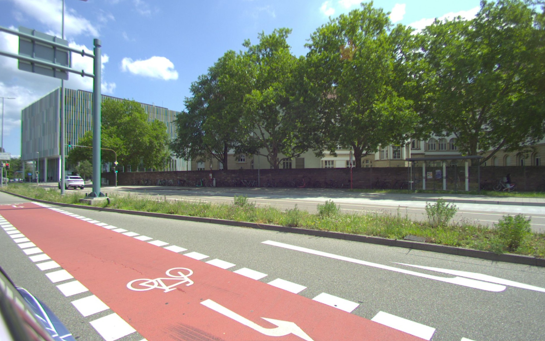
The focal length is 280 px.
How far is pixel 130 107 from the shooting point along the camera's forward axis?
5272 centimetres

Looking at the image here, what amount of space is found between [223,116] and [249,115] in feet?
17.3

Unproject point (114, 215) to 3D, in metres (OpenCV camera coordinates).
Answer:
(-5.65, 1.56, 10.06)

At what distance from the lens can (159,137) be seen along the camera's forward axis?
173 ft

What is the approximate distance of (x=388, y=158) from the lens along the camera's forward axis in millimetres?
55556

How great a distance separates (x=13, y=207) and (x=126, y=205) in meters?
6.40

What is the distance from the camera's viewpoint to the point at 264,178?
34878 mm

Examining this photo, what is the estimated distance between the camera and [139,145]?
170 ft

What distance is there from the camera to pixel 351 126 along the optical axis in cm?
2497

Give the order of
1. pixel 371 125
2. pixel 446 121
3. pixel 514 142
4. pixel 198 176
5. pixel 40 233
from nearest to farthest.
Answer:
pixel 40 233, pixel 371 125, pixel 446 121, pixel 514 142, pixel 198 176

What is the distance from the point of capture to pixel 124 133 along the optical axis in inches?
1974

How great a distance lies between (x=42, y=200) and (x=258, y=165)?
3127 cm

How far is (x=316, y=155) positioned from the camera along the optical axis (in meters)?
39.8

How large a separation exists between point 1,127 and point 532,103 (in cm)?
5895

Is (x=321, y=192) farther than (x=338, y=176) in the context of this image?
No

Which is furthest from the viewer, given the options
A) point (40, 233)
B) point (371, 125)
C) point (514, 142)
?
point (514, 142)

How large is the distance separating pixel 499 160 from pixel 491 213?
49.1m

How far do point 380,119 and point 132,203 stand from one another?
1901 centimetres

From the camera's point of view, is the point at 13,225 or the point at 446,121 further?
the point at 446,121

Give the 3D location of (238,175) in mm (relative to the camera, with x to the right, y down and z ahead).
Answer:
(-4361, 668, 36756)

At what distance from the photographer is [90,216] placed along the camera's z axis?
9.96m

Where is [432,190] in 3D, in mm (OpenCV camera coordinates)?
(12706, 1561, 22700)

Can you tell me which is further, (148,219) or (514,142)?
(514,142)
